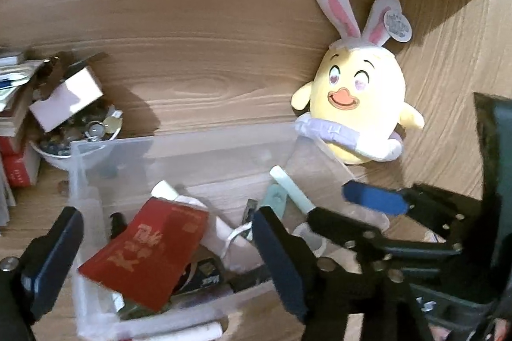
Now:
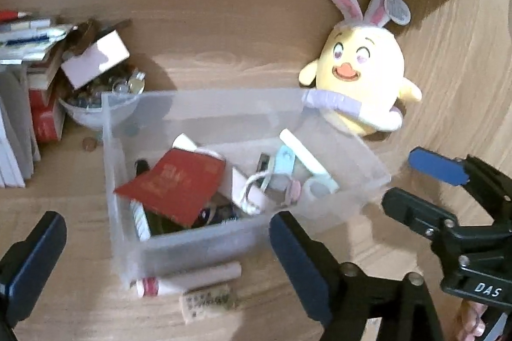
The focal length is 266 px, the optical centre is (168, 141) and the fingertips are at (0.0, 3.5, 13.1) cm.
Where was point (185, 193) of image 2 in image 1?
[160, 257]
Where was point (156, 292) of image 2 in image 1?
out of view
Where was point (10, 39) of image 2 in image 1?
out of view
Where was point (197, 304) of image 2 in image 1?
out of view
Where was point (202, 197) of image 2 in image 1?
[179, 260]
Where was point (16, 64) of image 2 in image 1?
out of view
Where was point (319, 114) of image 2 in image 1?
[313, 143]
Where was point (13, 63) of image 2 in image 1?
out of view
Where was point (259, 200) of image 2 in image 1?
[243, 255]
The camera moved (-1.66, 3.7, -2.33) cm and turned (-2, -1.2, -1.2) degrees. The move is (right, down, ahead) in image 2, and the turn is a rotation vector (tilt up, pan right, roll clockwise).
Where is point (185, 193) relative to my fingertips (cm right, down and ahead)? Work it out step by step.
Match in image 1: (160, 257)
Lens distortion: too large to triangulate
Depth ~ 18.5 cm
Right of the camera = (x - centre x) * depth / focal length = (185 - 168) * 18.5 / 266 = 1.2 cm
Down from the camera = (y - centre y) * depth / focal length = (193 - 141) * 18.5 / 266 = 3.6 cm
From the fingertips = (right, down, depth) - fingertips = (1.2, 3.6, 18.5) - (0.0, 3.5, 13.1) = (1.2, 0.1, 5.4) cm
Between the fingers? no
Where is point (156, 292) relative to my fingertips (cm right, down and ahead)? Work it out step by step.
Match in image 1: out of view, so can't triangulate
Depth ~ 17.6 cm
Right of the camera ~ -0.9 cm
Down from the camera ~ 11.3 cm
From the fingertips = (right, down, depth) - fingertips = (-0.9, 11.3, 17.6) - (0.0, 3.5, 13.1) = (-0.9, 7.8, 4.5) cm
Between the fingers? no
